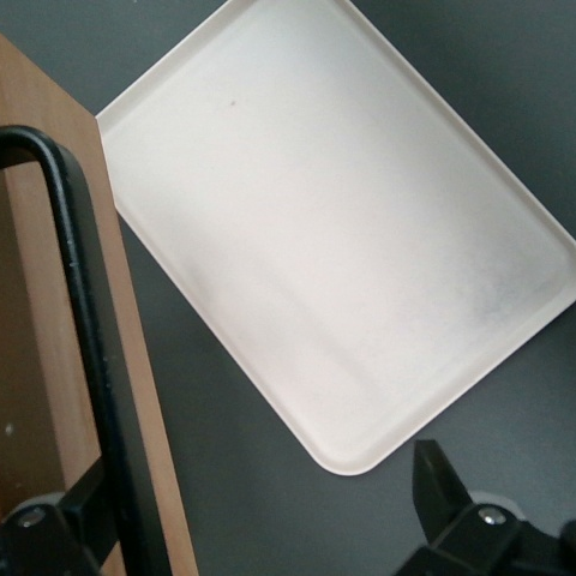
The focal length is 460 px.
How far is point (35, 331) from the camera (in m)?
0.15
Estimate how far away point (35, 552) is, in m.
0.08
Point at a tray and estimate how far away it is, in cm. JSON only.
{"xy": [352, 243], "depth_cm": 38.4}
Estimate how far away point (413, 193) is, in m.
0.38
